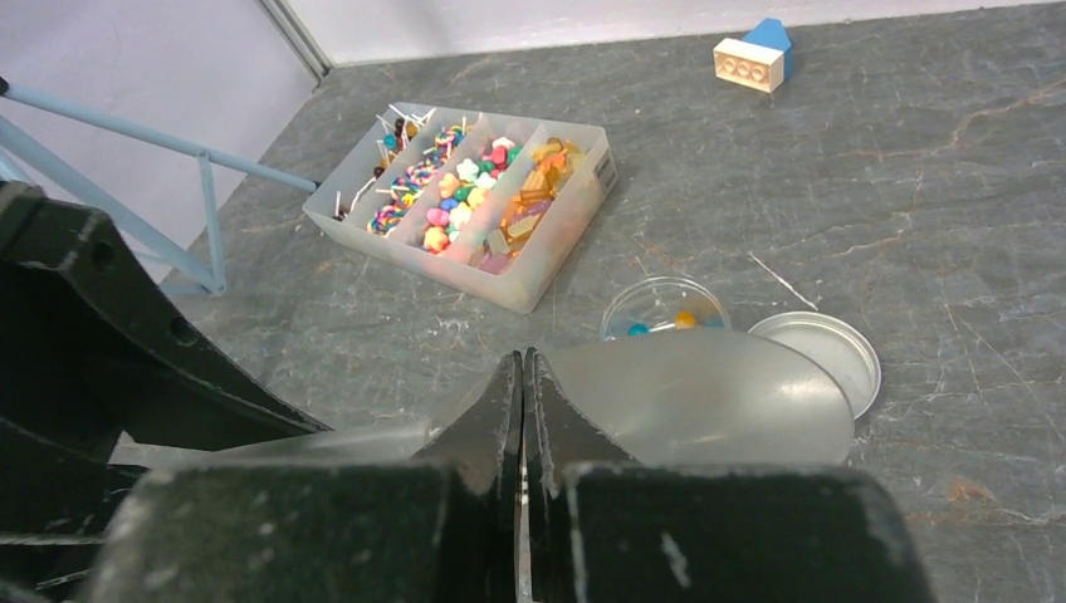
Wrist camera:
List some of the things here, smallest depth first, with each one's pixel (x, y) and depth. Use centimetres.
1. round metal lid: [847, 356]; 34.9 cm
2. clear plastic bowl: [653, 304]; 42.4 cm
3. clear plastic divided box: [519, 289]; 43.6 cm
4. wrapped yellow candy: [521, 230]; 47.8 cm
5. light blue metal frame: [117, 212]; 49.9 cm
6. blue toy block: [771, 33]; 50.1 cm

